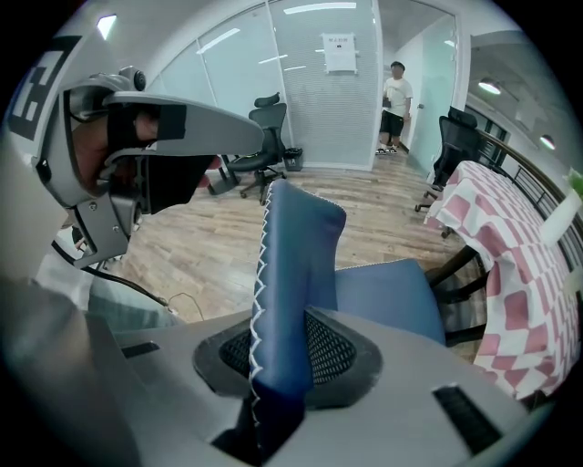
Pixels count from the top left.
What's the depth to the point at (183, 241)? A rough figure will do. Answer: about 134 centimetres
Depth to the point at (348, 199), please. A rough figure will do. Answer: about 137 centimetres
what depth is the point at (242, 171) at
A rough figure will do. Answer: about 127 centimetres
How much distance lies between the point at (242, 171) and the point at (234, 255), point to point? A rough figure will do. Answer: about 85 centimetres
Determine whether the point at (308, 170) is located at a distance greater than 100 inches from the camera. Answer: no
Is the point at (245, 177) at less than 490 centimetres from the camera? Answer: yes
